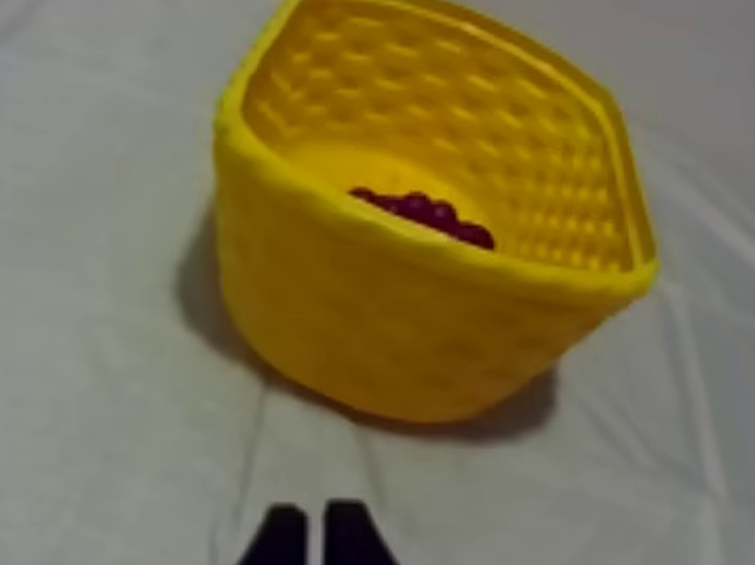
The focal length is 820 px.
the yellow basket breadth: 15.7 cm
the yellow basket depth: 29.1 cm
